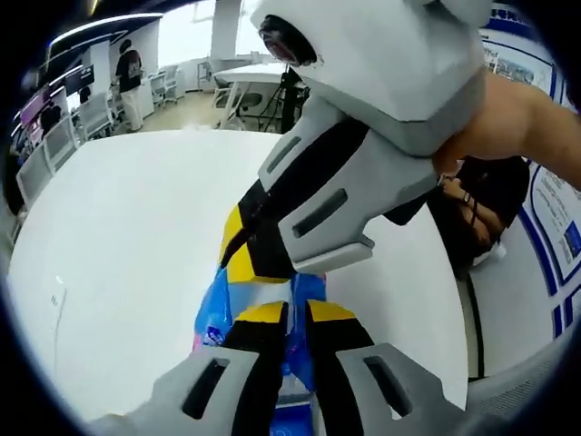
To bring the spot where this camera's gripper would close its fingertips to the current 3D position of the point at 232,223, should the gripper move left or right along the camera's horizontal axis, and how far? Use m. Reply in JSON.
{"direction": "left", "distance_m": 0.037}

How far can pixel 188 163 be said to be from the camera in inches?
11.55

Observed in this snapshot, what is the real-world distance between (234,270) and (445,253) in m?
0.301

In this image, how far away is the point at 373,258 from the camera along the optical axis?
21.5 centimetres

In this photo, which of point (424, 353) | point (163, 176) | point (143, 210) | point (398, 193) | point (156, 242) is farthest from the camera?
point (163, 176)

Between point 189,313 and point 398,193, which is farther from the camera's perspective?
point 189,313

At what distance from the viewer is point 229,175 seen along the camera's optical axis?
282mm

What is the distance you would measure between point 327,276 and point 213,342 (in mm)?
134

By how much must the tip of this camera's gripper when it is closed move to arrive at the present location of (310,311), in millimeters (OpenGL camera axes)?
(9, 0, 31)

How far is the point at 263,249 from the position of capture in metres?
0.086

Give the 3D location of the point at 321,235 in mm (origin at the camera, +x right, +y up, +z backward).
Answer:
(9, -7, -68)

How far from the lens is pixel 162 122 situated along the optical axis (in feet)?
7.379

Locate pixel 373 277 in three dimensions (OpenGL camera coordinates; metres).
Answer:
(0.086, -0.070, -0.198)

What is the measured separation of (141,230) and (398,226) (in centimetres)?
36.5

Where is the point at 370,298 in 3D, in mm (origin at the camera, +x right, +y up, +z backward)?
(78, -88, -181)

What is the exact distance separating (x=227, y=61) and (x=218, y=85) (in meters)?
2.483

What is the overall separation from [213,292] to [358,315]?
0.455ft

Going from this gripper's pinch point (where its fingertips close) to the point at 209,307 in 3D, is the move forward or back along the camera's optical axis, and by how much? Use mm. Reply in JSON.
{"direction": "back", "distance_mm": 23}

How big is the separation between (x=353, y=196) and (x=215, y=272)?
17.0 centimetres

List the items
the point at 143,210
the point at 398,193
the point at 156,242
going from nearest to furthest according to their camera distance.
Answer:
the point at 398,193 → the point at 156,242 → the point at 143,210

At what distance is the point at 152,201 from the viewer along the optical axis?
22.7cm

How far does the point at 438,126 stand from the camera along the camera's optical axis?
0.035 meters

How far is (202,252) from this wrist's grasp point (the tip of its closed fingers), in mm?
123

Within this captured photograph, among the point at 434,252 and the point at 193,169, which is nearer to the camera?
the point at 434,252

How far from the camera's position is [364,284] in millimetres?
191

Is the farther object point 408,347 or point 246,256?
point 408,347

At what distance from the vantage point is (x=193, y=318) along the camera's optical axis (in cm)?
14.3
